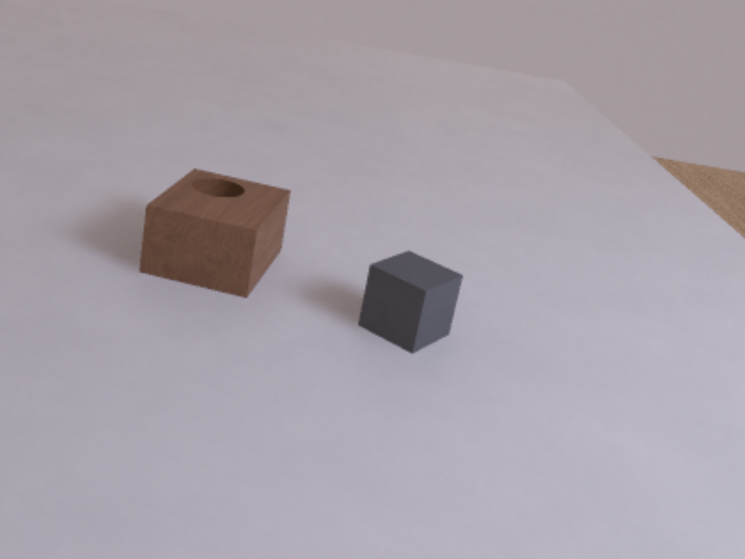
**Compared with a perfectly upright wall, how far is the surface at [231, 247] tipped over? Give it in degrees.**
0°

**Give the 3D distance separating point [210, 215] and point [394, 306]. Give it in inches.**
4.3 inches

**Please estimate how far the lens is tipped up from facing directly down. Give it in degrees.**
66°

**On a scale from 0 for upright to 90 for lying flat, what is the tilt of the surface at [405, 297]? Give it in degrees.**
0°

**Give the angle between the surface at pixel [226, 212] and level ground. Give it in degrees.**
0°

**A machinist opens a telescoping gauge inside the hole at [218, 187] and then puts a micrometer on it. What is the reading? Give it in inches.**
1.2 inches

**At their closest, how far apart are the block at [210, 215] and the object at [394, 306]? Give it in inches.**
2.4 inches

